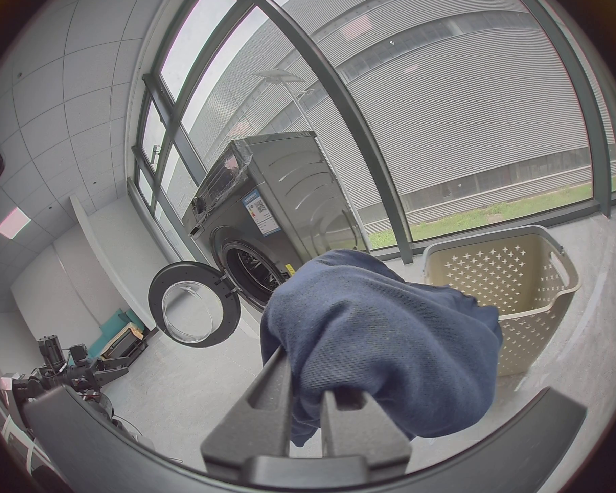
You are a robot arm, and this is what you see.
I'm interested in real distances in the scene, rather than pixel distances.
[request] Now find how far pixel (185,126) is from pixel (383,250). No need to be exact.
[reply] Approx. 7 ft.
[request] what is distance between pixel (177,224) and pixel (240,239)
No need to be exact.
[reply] Approx. 9 ft.
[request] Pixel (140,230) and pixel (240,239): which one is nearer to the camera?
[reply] Pixel (240,239).
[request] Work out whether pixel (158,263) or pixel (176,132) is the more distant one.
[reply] Pixel (158,263).
